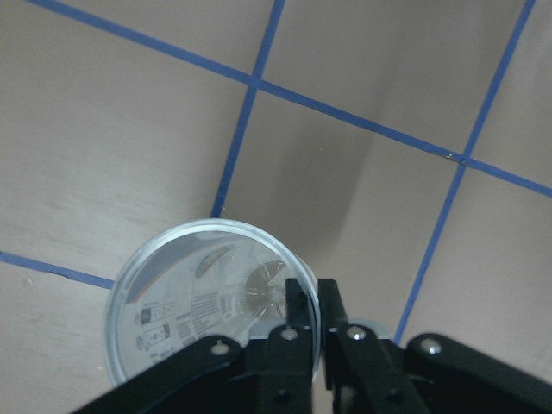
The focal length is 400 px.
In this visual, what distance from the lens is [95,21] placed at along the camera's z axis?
37.0 centimetres

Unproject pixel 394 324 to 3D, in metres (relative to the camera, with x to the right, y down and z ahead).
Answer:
(0.129, 0.137, 0.465)

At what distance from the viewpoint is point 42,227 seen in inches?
15.46

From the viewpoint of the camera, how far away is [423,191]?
44.3cm

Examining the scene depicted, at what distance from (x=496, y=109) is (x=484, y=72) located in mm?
42

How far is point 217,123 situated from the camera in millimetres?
400

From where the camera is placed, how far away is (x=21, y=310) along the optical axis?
1.322 ft

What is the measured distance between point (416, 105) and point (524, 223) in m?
0.194

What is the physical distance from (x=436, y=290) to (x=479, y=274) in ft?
0.181

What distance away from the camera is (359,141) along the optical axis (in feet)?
1.391

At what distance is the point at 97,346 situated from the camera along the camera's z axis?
42.0 centimetres

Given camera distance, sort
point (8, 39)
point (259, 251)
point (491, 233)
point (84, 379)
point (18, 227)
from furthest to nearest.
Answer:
point (491, 233), point (84, 379), point (18, 227), point (8, 39), point (259, 251)

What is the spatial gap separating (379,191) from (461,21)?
0.638 ft

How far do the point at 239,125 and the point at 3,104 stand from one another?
21.6cm

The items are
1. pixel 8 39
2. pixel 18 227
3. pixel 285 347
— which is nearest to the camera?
pixel 285 347

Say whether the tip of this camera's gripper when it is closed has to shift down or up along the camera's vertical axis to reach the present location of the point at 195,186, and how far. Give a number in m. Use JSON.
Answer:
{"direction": "up", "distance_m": 0.058}

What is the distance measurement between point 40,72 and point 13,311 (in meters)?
0.236

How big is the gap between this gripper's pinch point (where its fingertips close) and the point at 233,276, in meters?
0.073

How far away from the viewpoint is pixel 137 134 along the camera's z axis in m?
0.391

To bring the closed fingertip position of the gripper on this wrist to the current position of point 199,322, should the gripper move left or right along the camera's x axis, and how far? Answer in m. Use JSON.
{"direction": "left", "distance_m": 0.056}

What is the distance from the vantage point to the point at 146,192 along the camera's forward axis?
0.401m

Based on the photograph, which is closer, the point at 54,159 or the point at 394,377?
the point at 394,377

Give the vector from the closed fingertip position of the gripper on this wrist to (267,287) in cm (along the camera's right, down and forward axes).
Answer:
(-2.0, 0.8, 7.0)

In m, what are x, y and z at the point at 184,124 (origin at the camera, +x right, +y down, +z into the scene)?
(-0.097, -0.079, 0.396)

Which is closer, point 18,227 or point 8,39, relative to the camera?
point 8,39

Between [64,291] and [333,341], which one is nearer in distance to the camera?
[333,341]

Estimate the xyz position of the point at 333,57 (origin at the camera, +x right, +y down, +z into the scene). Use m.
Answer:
(0.051, -0.149, 0.405)
